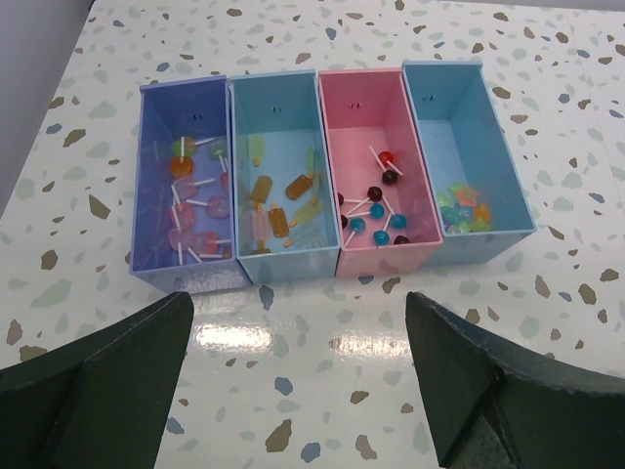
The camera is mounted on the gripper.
How long would a straight line from the point at (28, 269) to the point at (255, 189) be, in cm? -> 21.1 centimetres
how far away is the point at (420, 156) from the camera in this shot
In cm, please. -> 30.2 centimetres
Check whether the point at (28, 269) lies at a greater depth than the point at (292, 257). Write 1 for yes and 0 for no. -> 1
From where this photo was taken, how far away is the point at (255, 189), in cm? -> 36.1 centimetres
How far is the point at (420, 156) located from the point at (300, 313), in cm? -> 16.1 centimetres
Does the point at (300, 313) fall at a range of less than 20 centimetres from the camera? Write 1 for yes and 0 for no. -> 0
Estimate the distance from the camera to the point at (408, 200). In cm, please. -> 33.3 centimetres
From where this photo was taken, how far away is the point at (258, 114), in cm? -> 36.5 centimetres
